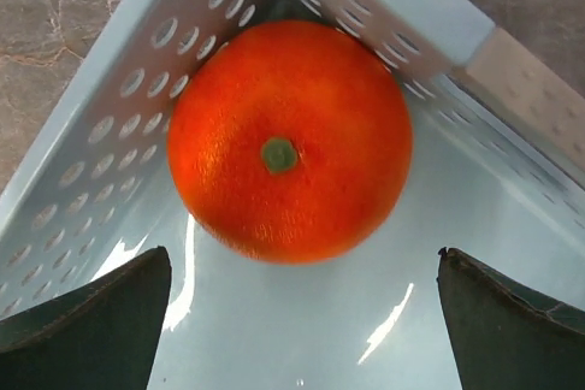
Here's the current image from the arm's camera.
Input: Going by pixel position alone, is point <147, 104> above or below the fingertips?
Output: Above
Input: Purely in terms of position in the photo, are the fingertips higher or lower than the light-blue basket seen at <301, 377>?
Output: Higher
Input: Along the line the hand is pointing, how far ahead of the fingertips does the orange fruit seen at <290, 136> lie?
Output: 1.2 cm
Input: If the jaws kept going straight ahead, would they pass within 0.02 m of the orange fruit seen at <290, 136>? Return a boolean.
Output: False
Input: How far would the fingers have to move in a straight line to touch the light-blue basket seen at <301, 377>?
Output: 8.5 cm
